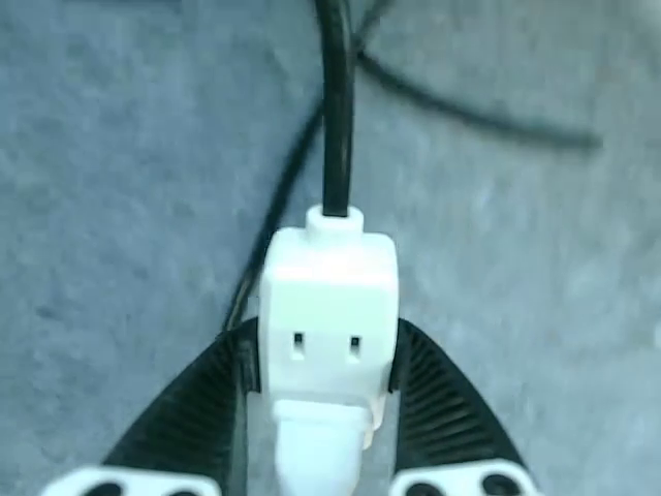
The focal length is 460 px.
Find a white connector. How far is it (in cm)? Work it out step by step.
Position in the image: (315, 346)
Opposite edges: (259, 336), (396, 336)
Size in pixels = 396 - 259 = 137 px
Actual size ≈ 3.2 cm
Depth = focal length · actual size / size in pixels = 460 · 3.2 / 137 = 10.7 cm
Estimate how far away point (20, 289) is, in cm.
16.0
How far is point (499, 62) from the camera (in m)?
0.139
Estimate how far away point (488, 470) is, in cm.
7.9
